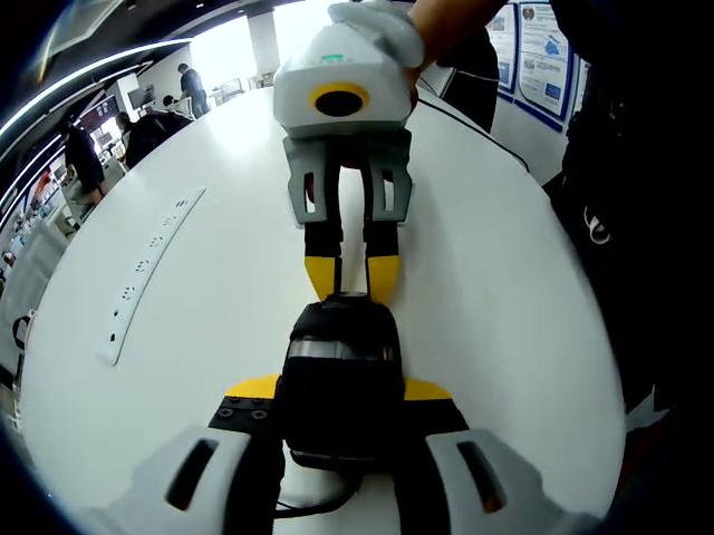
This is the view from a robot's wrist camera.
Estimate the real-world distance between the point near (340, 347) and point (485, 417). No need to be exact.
About 13 cm
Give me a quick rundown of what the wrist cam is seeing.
A gripper with yellow-tipped fingers is at the bottom of the view around a black boxy object, over a white table. A second, hand-held gripper with yellow tips reaches in from the top, and a white power strip lies on the left side of the table. People and office or lab equipment are visible in the background.
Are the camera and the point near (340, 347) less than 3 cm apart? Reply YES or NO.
NO
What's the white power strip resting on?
The power strip is on the white table.
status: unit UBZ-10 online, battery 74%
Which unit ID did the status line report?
The status line reported unit UBZ-10.
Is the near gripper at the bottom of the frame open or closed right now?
Partly open, around a black object
